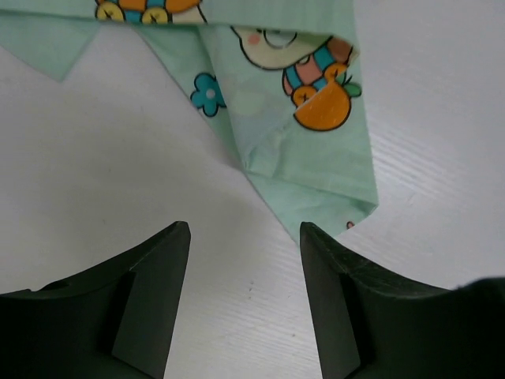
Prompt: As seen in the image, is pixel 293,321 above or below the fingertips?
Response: Pixel 293,321 appears below the fingertips in the image.

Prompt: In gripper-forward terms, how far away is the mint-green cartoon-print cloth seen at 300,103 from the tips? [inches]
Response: Around 2.7 inches forward.

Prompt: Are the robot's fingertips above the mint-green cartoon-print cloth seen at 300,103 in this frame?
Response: No.

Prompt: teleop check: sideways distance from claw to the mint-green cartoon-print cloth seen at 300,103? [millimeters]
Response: 32 millimeters to the right, more or less.

